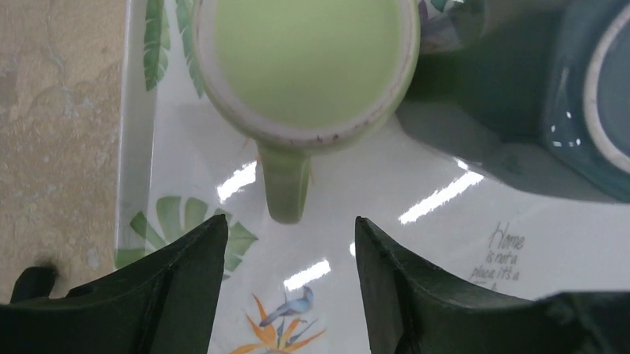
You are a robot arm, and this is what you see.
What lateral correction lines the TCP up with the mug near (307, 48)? Right by 0.8 cm.
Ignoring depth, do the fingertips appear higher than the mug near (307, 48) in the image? No.
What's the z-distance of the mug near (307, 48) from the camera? About 8.5 cm.
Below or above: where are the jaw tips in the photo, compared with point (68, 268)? Above.
